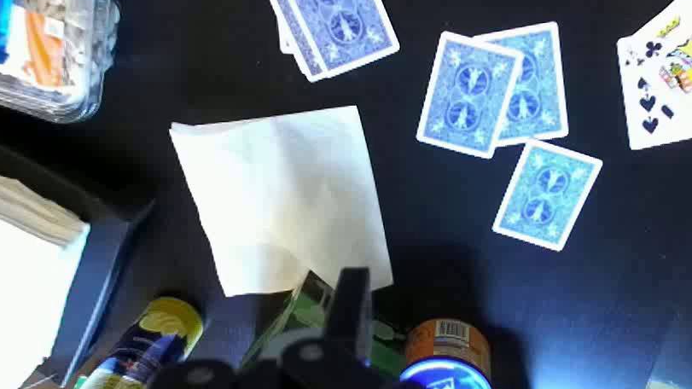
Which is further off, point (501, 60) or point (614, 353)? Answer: point (614, 353)
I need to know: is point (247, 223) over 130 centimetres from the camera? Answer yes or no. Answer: no
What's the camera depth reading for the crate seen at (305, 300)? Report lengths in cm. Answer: 53.4 centimetres
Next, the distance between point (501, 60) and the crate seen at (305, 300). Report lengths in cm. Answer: 25.3 centimetres
